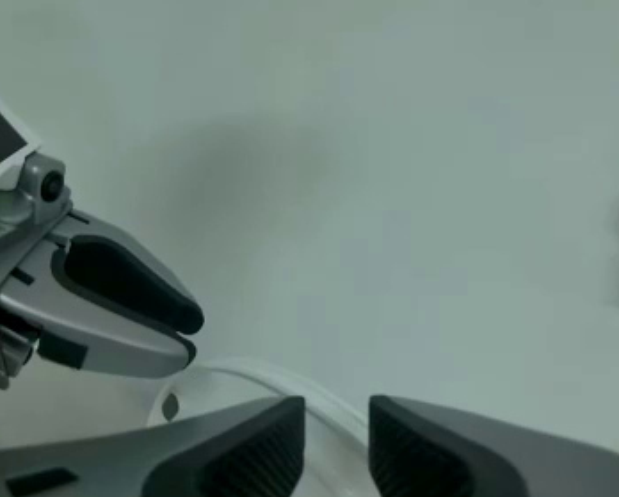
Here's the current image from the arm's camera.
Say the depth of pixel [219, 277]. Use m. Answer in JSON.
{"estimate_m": 0.577}
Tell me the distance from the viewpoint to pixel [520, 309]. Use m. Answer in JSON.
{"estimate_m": 0.310}
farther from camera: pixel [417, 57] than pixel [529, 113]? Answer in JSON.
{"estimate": true}
